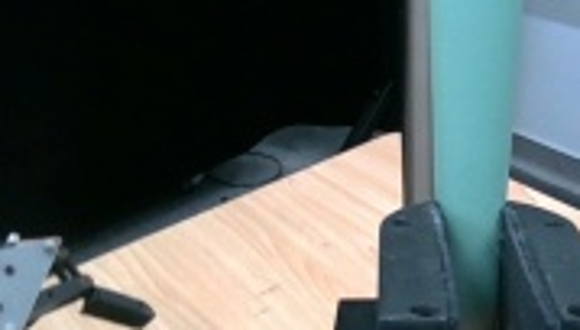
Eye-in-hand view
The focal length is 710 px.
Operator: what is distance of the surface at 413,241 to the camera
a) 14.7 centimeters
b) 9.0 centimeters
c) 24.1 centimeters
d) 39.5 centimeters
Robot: b)
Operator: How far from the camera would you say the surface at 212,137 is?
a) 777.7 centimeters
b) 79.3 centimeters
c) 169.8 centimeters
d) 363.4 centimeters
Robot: c)
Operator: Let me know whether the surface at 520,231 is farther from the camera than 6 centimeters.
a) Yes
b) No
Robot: a)
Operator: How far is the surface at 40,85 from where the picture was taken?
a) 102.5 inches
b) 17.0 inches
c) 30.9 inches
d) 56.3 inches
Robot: d)
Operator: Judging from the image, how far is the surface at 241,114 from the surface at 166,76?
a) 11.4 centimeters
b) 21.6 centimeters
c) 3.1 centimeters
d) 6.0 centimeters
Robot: b)
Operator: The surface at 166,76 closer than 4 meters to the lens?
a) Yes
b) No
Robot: a)
